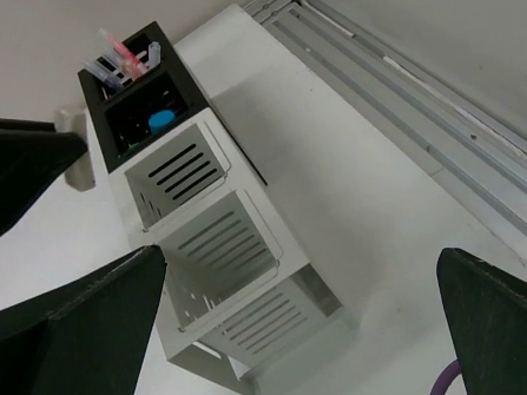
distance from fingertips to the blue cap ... 320 mm
